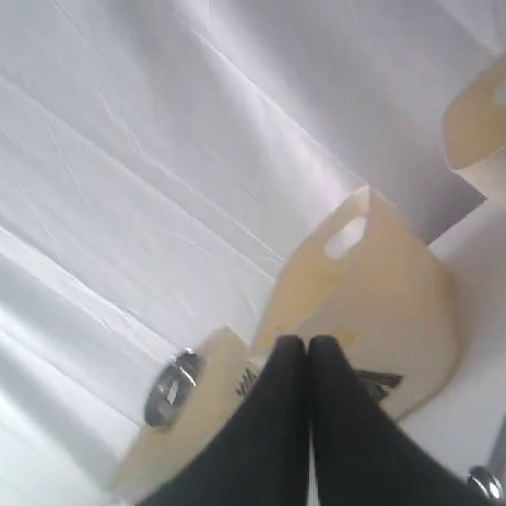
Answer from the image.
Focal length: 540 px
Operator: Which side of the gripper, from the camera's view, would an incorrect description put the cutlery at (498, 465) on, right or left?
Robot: Left
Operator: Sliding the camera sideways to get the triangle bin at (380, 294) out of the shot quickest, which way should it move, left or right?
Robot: Left
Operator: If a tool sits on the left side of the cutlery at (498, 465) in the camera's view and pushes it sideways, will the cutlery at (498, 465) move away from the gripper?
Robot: Yes
